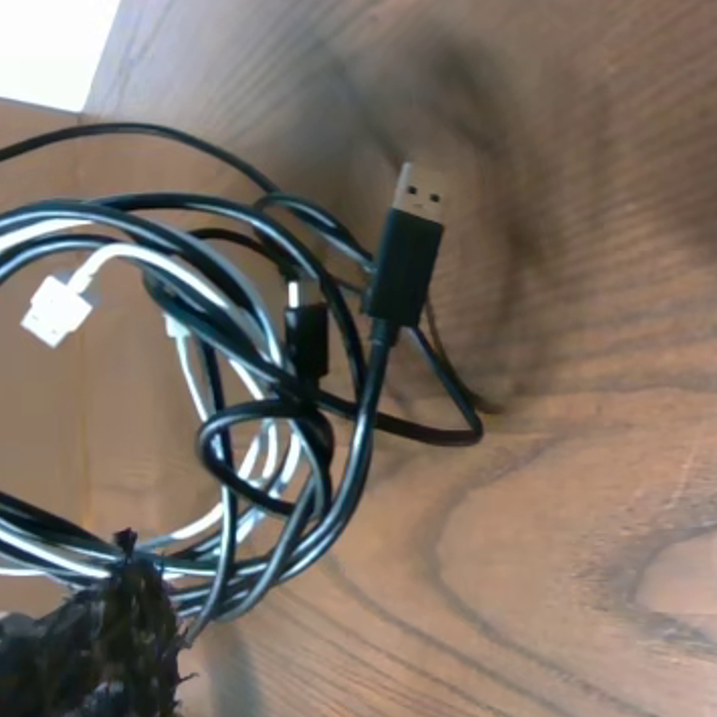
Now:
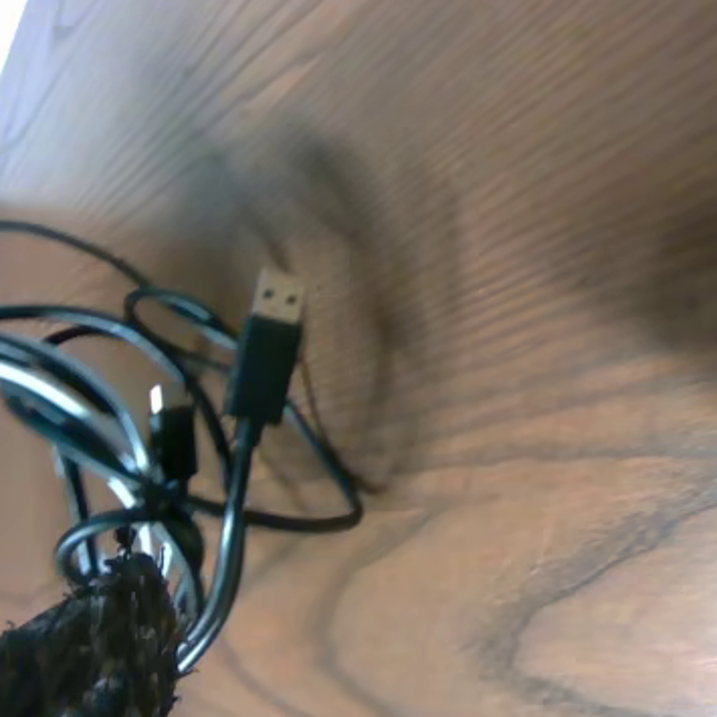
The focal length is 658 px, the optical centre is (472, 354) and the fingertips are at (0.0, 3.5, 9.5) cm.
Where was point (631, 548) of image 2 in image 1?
out of view
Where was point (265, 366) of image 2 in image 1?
[406, 265]
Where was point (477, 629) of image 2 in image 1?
[597, 558]
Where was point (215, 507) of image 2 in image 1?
[347, 407]
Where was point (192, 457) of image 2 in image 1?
[325, 357]
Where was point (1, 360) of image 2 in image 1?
[147, 248]
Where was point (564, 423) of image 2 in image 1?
out of view
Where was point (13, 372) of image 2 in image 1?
[158, 259]
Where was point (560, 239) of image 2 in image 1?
out of view
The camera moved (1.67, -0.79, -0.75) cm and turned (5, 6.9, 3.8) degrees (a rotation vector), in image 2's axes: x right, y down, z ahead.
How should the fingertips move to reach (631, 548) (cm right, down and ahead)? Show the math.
Match in image 1: out of view, so can't triangulate
Depth by eye ≈ 16.0 cm
Right of the camera = (x - centre x) * depth / focal length = (631 - 472) * 16.0 / 658 = 3.9 cm
Down from the camera = (y - centre y) * depth / focal length = (548 - 354) * 16.0 / 658 = 4.7 cm
Offset = (right, down, depth) - fingertips = (3.9, 4.7, 16.0) - (0.0, 3.5, 9.5) = (3.9, 1.2, 6.5) cm
Between the fingers? no
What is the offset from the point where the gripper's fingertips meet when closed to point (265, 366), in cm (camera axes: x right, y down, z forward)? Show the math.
Match in image 1: (406, 265)
Lens distortion: small
With the camera's turn undone = (406, 265) rotated by (-5, -6.9, -3.8) degrees = (321, 329)
Parallax in x = 321 - 265 = 56 px
Pixels from centre = 321 - 472 = -151 px
Depth = (focal length * move right - pixels from centre * move ahead) / parallax = (658 * 1.67 - (-151) * (-0.75)) / 56 = (1098.86 - 113.25) / 56 = 985.61 / 56 = 17.6 cm
Right of the camera = (x - centre x) * depth / focal length = (265 - 472) * 17.6 / 658 = -5.5 cm
Down from the camera = (y - centre y) * depth / focal length = (366 - 354) * 17.6 / 658 = 0.3 cm
Offset = (right, down, depth) - fingertips = (-5.5, 0.3, 17.6) - (0.0, 3.5, 9.5) = (-5.5, -3.2, 8.1) cm
Between the fingers? no
